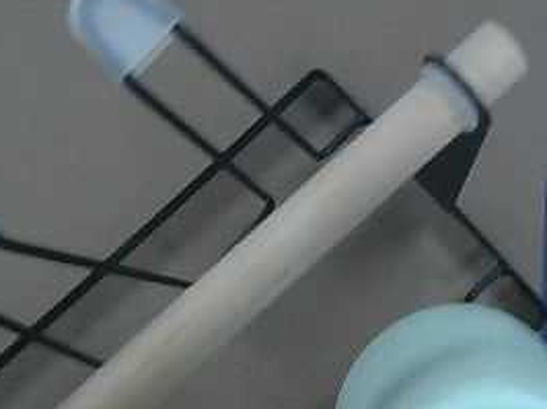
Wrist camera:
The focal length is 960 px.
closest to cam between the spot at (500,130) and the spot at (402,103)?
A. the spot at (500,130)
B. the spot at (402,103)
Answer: B
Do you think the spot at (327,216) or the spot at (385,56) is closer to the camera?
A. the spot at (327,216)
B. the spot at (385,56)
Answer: A
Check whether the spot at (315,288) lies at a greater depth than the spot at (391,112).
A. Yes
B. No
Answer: A
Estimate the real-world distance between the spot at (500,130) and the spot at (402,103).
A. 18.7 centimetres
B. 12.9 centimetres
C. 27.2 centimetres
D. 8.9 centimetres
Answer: A
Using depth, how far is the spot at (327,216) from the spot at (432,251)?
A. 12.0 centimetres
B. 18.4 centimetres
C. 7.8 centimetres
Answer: B
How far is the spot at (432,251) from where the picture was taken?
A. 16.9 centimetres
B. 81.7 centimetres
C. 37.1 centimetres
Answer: C
